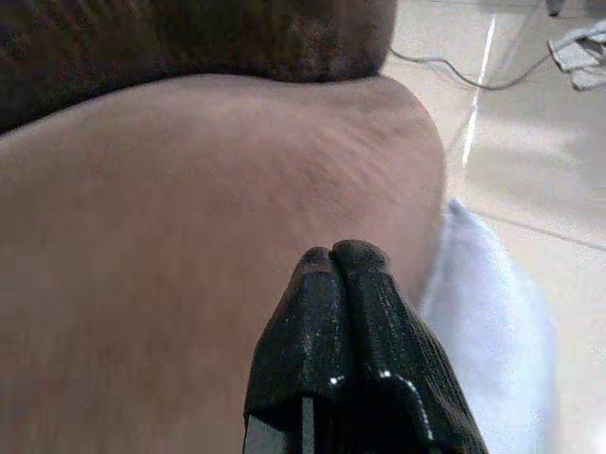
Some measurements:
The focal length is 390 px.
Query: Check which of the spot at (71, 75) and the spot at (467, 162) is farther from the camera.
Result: That would be the spot at (467, 162).
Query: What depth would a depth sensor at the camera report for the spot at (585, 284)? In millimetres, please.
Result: Roughly 653 millimeters.
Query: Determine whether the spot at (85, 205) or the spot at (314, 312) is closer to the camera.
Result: The spot at (314, 312) is in front.
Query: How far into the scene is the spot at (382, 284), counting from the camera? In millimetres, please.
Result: About 71 millimeters from the camera.
